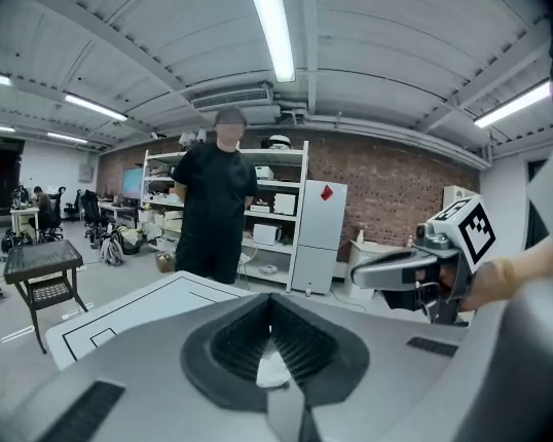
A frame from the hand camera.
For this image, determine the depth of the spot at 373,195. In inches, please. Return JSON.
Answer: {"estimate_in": 93.1}
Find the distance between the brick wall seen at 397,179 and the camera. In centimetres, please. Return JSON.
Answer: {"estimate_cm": 226.7}
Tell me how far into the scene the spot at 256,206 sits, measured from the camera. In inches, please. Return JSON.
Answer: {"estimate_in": 83.2}
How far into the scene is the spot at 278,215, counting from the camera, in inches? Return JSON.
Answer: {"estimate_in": 78.9}
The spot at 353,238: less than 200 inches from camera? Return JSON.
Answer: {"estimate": true}
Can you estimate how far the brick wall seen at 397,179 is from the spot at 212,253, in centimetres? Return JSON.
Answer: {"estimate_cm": 296.5}
